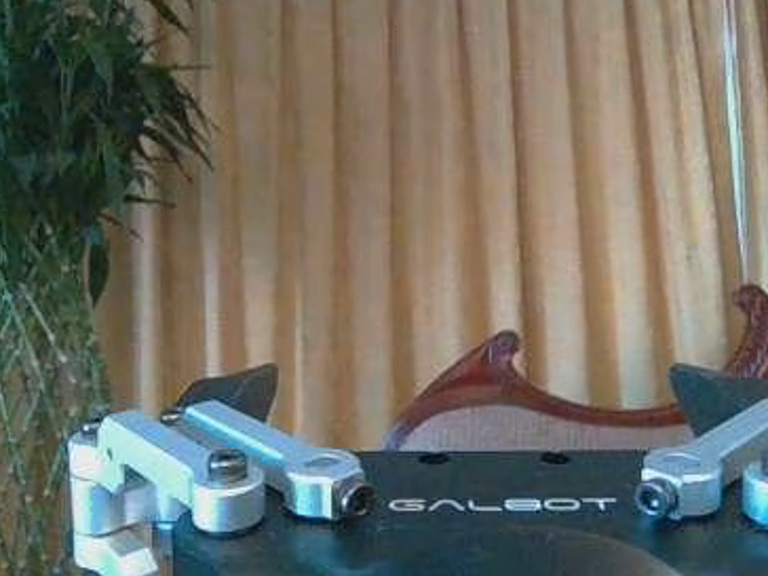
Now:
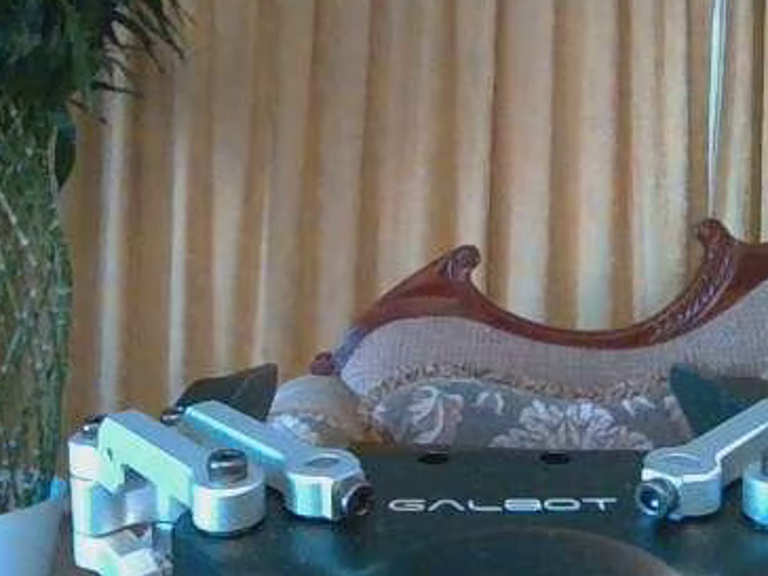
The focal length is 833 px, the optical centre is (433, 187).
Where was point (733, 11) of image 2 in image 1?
[745, 79]
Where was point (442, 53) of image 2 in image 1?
[462, 142]
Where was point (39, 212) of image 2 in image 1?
[75, 328]
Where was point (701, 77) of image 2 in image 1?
[721, 145]
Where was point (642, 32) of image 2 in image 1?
[658, 106]
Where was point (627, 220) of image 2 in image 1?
[662, 294]
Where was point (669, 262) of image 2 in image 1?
[710, 333]
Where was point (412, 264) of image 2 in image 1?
[450, 356]
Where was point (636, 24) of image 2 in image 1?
[651, 99]
